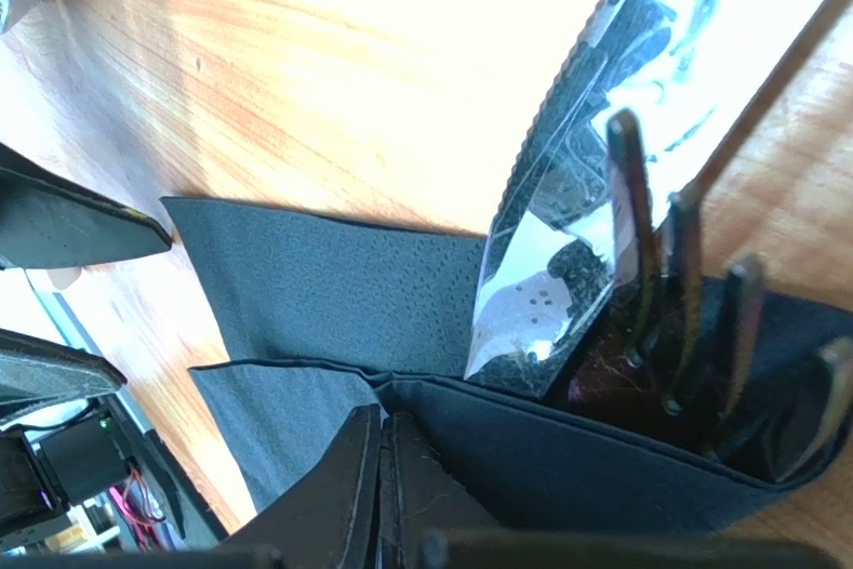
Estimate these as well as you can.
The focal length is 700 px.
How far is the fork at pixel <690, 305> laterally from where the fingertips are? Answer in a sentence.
The sideways correction needed to align the end effector with the fork at pixel <690, 305> is 3.5 centimetres to the right.
